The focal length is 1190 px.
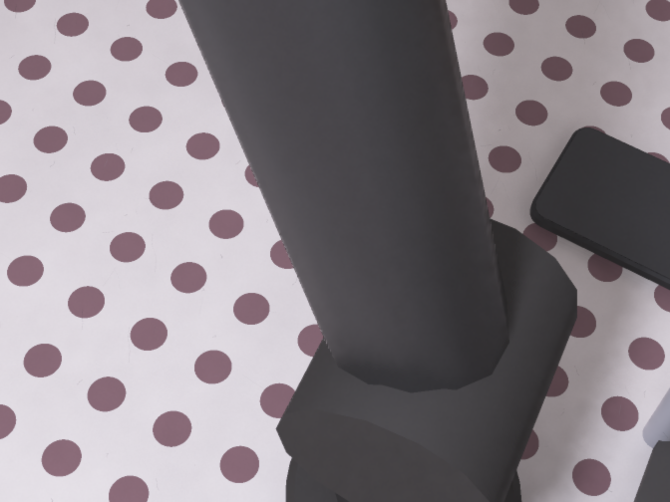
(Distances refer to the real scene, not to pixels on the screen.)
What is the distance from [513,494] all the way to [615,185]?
0.655ft

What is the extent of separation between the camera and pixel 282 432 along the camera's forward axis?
0.404 metres

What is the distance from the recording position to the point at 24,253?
616 mm

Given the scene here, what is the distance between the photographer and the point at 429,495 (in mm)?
392

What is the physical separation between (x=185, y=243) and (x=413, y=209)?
0.331 m

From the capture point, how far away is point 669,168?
64.6 centimetres

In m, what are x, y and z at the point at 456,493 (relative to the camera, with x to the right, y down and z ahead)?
(0.039, 0.078, 0.380)

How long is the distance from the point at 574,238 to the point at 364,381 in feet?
0.917

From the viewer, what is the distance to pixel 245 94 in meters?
0.276

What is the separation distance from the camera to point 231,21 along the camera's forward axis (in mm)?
255

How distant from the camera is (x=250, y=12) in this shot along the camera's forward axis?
0.251m

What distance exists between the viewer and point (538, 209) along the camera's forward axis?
630 mm

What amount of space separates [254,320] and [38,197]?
13.7 cm

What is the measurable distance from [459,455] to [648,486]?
0.217m

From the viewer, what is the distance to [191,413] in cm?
57.3

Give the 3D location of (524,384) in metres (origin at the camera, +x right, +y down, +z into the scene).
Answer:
(0.063, 0.044, 0.390)

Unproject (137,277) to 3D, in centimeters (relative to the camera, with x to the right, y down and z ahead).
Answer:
(-10.1, 1.4, 61.1)
